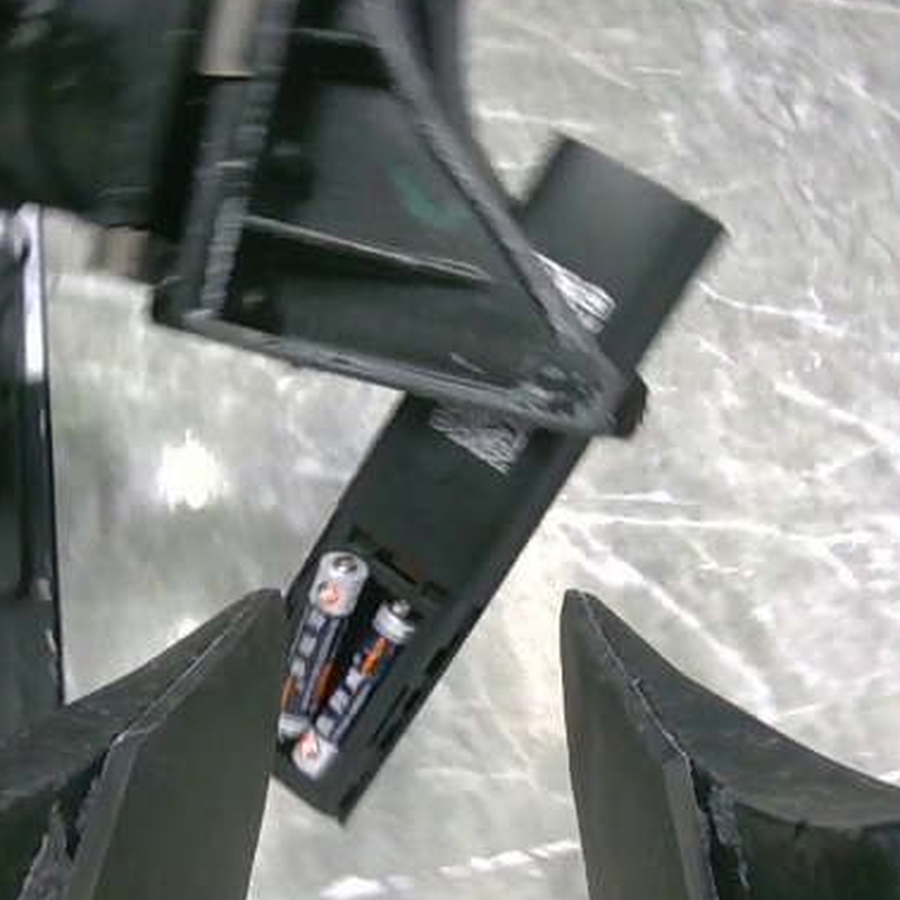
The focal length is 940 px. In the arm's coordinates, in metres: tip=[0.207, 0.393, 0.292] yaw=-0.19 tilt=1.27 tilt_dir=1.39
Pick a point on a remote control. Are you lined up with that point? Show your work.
Remote control: pixel (470, 494)
Where the gripper would land, going straight down: (429, 683)
Offset right in the image: about 0.009 m
Offset up in the image: about 0.034 m
Image right, in the arm's axes = (cos(yaw), sin(yaw)) = (cos(-0.19), sin(-0.19)) = (0.982, -0.189)
Image up, in the arm's axes = (-sin(yaw), cos(yaw)) = (0.189, 0.982)
Move = offset right * image right + offset up * image up = 0.009 * (0.982, -0.189) + 0.034 * (0.189, 0.982) = (0.015, 0.032) m
Target = tip + move = (0.207, 0.393) + (0.015, 0.032) = (0.222, 0.425) m
Length of the move = sqrt(0.015^2 + 0.032^2) = 0.035 m
Lined up (within 0.02 m)? 0.035 >= 0.02, so no
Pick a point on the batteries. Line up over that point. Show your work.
Batteries: pixel (322, 639)
Where the gripper would land, going straight down: (429, 683)
Offset right in the image: about -0.023 m
Offset up in the image: about 0.009 m
Image right, in the arm's axes = (cos(yaw), sin(yaw)) = (cos(-0.19), sin(-0.19)) = (0.982, -0.189)
Image up, in the arm's axes = (-sin(yaw), cos(yaw)) = (0.189, 0.982)
Move = offset right * image right + offset up * image up = -0.023 * (0.982, -0.189) + 0.009 * (0.189, 0.982) = (-0.021, 0.013) m
Target = tip + move = (0.207, 0.393) + (-0.021, 0.013) = (0.186, 0.406) m
Length of the move = sqrt((-0.021)^2 + 0.013^2) = 0.025 m
Lined up before moving (within 0.02 m)? 0.025 >= 0.02, so no
